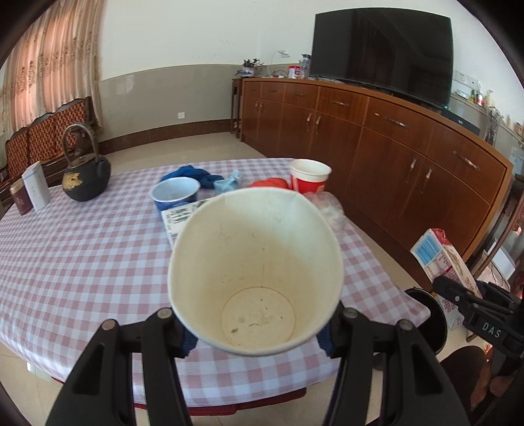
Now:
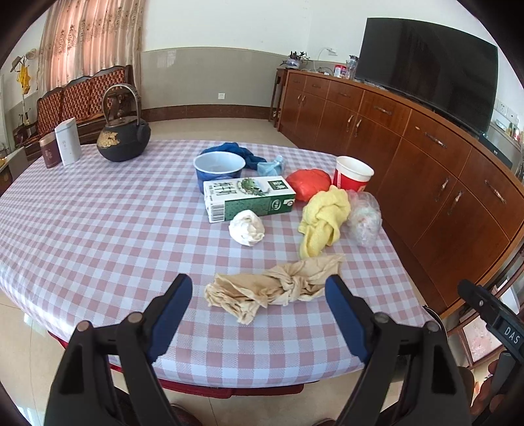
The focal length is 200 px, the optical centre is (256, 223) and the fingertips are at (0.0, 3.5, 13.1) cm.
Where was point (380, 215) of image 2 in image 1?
[342, 212]
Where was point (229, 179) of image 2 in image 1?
[185, 205]
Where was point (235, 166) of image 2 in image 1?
[191, 190]
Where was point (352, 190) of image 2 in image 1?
[311, 192]
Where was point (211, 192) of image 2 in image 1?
[168, 221]
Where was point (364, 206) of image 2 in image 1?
[325, 206]
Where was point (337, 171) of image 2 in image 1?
[292, 176]
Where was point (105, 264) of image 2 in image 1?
[85, 305]
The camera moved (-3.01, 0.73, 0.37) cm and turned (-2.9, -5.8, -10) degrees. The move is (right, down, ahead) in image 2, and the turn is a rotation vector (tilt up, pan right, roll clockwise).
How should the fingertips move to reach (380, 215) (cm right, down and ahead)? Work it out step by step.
Match in image 1: (342, 212)
Lens distortion: too large to triangulate
Estimated depth ≈ 26.6 cm
Right of the camera ≈ 19.1 cm
Down from the camera ≈ -1.2 cm
Offset = (right, down, depth) - fingertips = (19.1, -1.2, 26.6) - (0.0, 3.5, 13.1) = (19.1, -4.7, 13.5) cm
Is that point where the fingertips would close? no
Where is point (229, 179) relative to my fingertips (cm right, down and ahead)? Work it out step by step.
Match in image 1: (185, 205)
Lens distortion: too large to triangulate
Estimated depth ≈ 29.6 cm
Right of the camera = (x - centre x) * depth / focal length = (229 - 256) * 29.6 / 200 = -4.0 cm
Down from the camera = (y - centre y) * depth / focal length = (179 - 223) * 29.6 / 200 = -6.5 cm
Offset = (right, down, depth) - fingertips = (-4.0, -6.5, 29.6) - (0.0, 3.5, 13.1) = (-4.0, -10.0, 16.5) cm
Is that point where the fingertips would close? no
